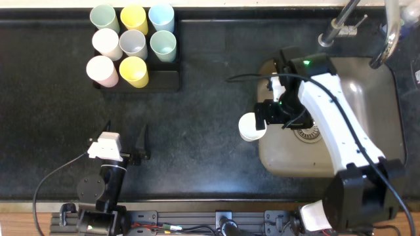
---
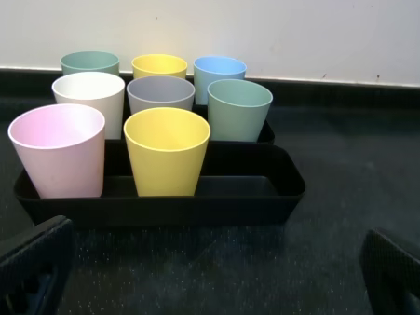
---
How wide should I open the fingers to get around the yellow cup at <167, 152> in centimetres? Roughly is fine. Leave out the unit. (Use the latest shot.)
7
